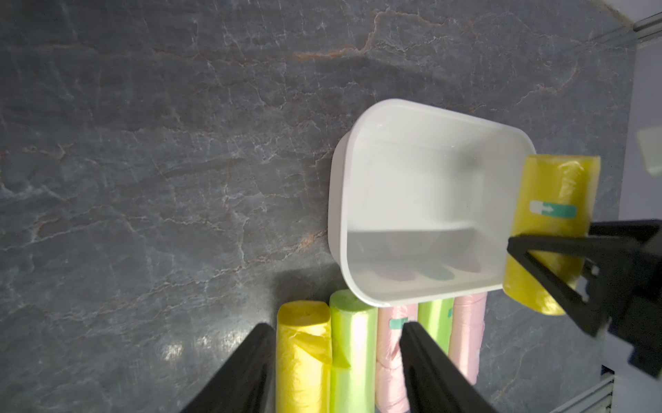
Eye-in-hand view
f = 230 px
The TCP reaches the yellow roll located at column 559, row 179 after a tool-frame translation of 179 mm right, 21 mm up and 110 mm forward.
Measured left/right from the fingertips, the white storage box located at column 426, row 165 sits 113 mm right.
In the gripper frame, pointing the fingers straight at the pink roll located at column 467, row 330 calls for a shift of 159 mm right and 162 mm down.
